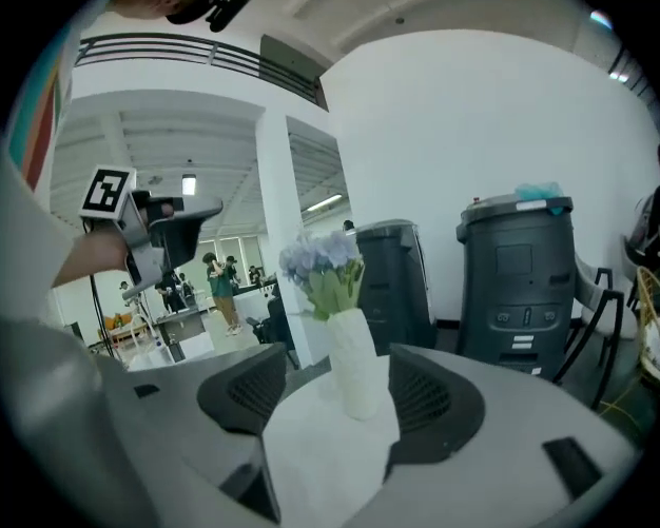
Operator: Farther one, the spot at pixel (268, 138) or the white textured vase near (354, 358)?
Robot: The spot at pixel (268, 138).
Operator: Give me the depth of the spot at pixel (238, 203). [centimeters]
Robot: 315.6cm.
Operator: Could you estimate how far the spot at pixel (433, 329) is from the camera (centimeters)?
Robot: 110.5cm.
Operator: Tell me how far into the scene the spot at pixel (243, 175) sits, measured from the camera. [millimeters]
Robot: 2456mm.
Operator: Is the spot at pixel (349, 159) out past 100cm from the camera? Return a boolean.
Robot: True
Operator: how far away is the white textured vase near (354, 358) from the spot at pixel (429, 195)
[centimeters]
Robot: 154.5cm.
